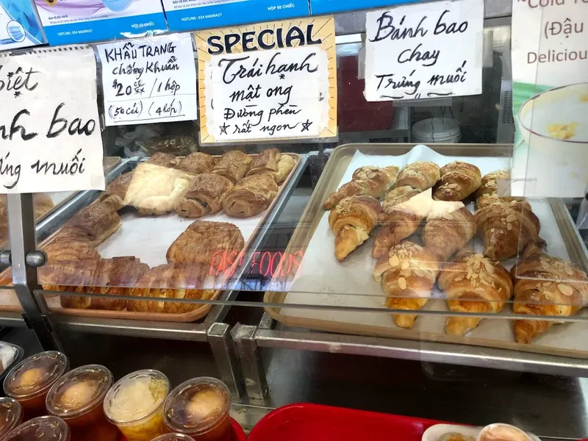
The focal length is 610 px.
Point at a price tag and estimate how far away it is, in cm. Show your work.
Position in the image: (268, 81)
Edges: (199, 96), (336, 67)
Apparent size = sqrt((336 - 199)^2 + (96 - 67)^2) = 140 px
Physical size ≈ 21.3 cm
Distance = focal length * physical size / apparent size = 610 * 21.3 / 140 = 92.8 cm
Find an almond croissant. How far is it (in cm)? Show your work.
Position in the image: (407, 279)
Edges: (403, 327), (410, 242)
Apparent size = sqrt((410 - 403)^2 + (327 - 242)^2) = 85 px
Physical size ≈ 13.9 cm
Distance = focal length * physical size / apparent size = 610 * 13.9 / 85 = 99.8 cm
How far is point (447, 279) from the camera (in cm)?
98.1
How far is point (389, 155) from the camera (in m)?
1.199
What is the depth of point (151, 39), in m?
0.958
